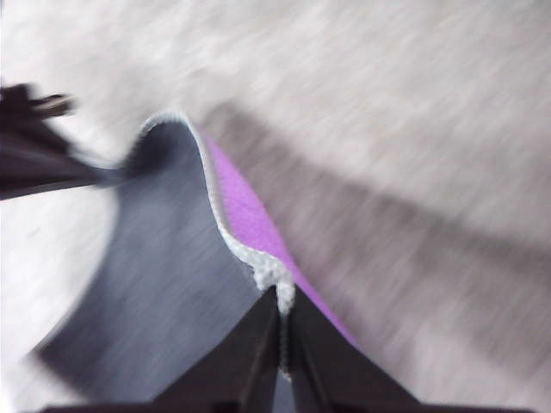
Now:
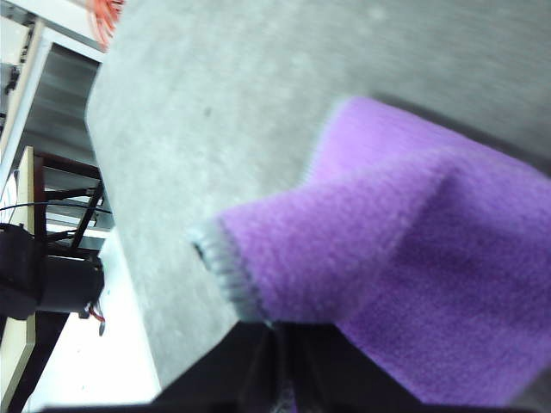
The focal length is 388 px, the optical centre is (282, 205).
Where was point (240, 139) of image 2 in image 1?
[54, 255]
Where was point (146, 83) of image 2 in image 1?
out of view
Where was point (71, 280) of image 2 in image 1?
out of view
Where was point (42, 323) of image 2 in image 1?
out of view
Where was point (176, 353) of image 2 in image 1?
out of view
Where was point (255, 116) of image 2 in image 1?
[61, 237]
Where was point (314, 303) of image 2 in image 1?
moved
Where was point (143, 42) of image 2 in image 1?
out of view
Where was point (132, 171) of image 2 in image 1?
out of view
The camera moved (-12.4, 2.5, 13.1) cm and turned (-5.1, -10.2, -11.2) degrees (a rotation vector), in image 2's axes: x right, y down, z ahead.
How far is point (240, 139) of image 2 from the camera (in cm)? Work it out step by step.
In image 1: (54, 255)
Lens distortion: small
Corrected for the turn = (54, 255) rotated by (5.1, 10.2, 11.2) degrees = (137, 183)
Disparity in x = 137 − 240 = -103 px
Pixels from centre = 137 − 282 = -145 px
Depth = (focal length × move right − pixels from centre × move ahead) / disparity = (388 × (-12.4) − (-145) × 13.1) / (-103) = (-4811.2 − (-1899.5)) / (-103) = -2911.7 / (-103) = 28.3 cm
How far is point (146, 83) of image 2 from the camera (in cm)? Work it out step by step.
In image 1: out of view, so can't triangulate
Estimated depth ≈ 48.8 cm
